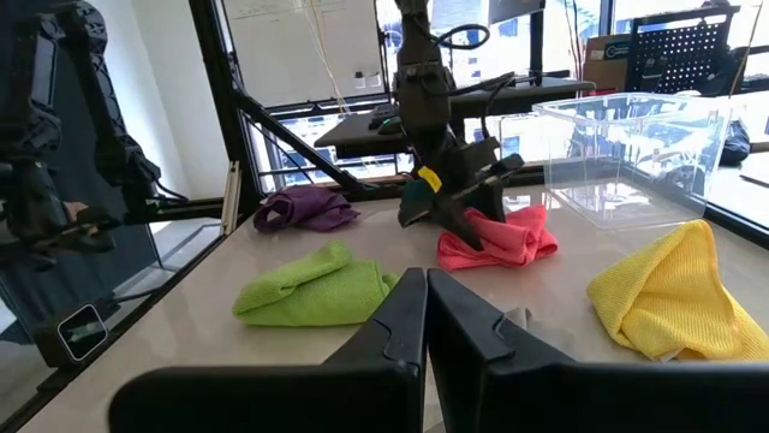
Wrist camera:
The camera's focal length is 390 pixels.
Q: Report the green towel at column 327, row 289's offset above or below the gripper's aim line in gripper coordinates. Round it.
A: It's 6 inches down.
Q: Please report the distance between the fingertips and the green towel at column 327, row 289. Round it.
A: Close to 12 inches.
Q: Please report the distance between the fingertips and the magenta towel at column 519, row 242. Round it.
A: Close to 14 inches.
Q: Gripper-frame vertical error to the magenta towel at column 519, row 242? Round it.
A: The gripper should go 5 inches down.
